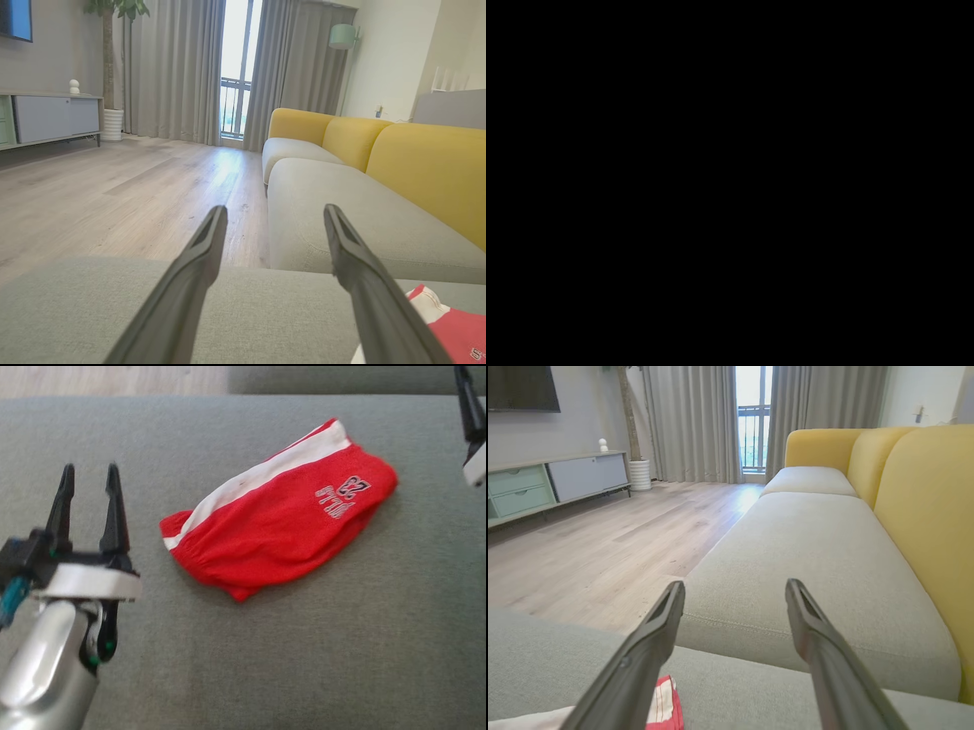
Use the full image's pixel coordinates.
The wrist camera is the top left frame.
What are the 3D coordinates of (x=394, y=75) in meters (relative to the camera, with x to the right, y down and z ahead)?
(1.252, -0.894, 1.940)

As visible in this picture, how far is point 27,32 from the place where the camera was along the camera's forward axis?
2.025 metres

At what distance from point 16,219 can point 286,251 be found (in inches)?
49.09

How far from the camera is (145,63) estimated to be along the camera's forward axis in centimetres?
350.1

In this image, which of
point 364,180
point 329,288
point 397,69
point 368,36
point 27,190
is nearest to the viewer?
point 329,288

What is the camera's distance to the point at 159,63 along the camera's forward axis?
352.0cm

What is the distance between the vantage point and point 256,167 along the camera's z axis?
273.6cm

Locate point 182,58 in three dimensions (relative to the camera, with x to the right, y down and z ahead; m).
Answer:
(-0.801, -1.652, 3.483)

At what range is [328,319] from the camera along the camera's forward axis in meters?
0.288

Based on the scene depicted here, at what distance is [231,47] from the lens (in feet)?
11.616

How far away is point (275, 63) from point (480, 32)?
2367 mm

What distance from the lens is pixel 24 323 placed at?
0.273m

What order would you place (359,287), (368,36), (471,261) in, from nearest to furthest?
(359,287) → (471,261) → (368,36)

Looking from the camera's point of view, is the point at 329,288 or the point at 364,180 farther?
the point at 364,180

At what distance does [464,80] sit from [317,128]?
1.373m

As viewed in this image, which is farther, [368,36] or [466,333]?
[368,36]

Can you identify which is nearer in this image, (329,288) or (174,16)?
(329,288)

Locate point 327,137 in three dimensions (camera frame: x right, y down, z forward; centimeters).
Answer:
(88.2, -46.7, 253.5)

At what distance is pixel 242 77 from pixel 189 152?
1.452 metres

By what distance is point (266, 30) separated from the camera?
131.15 inches

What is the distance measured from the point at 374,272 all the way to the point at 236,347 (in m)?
0.235

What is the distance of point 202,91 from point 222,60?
49.8 centimetres

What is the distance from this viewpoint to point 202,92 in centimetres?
356.5
